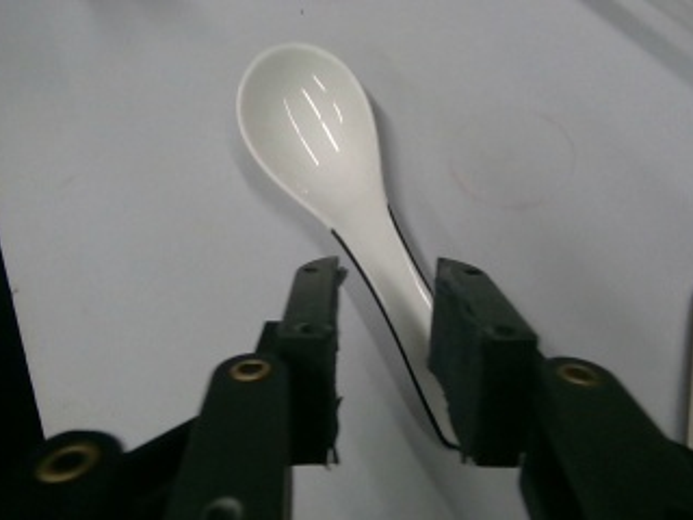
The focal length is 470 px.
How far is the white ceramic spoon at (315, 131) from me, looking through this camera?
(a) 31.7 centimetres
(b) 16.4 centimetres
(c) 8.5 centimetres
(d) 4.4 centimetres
b
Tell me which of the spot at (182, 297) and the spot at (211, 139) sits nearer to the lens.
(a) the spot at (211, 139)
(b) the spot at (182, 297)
b
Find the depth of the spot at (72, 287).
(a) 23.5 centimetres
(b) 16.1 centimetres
b
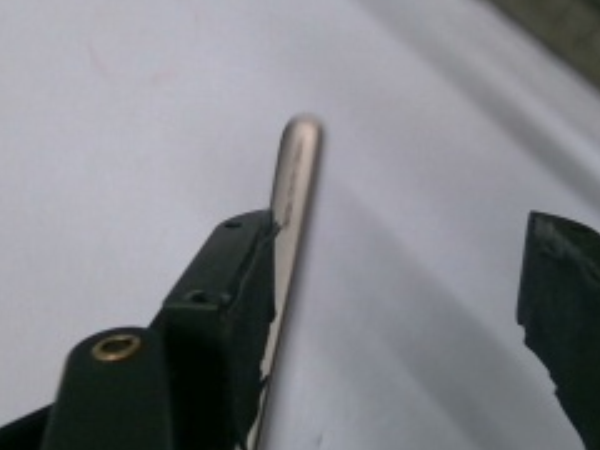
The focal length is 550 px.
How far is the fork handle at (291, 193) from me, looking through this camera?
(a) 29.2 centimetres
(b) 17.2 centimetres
b
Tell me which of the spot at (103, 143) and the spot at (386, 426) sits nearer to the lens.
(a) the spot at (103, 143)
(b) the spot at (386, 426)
b
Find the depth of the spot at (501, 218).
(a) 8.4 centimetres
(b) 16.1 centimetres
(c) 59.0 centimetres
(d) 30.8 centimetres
b
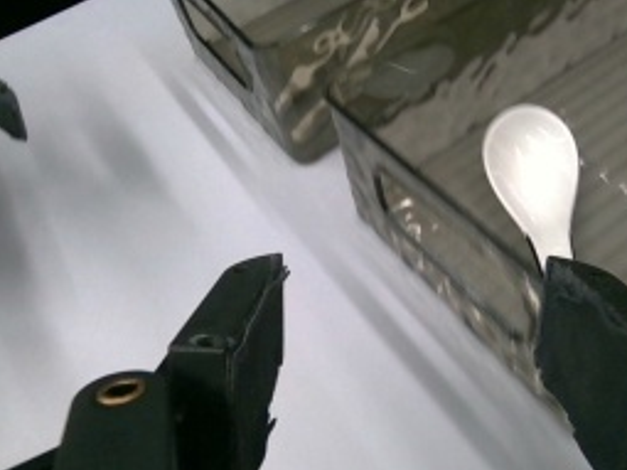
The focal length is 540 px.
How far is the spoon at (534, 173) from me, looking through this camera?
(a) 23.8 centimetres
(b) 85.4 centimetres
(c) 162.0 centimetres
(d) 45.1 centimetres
a
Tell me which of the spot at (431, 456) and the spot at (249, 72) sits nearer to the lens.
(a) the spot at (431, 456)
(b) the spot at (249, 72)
a
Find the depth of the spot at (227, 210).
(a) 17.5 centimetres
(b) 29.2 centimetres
b
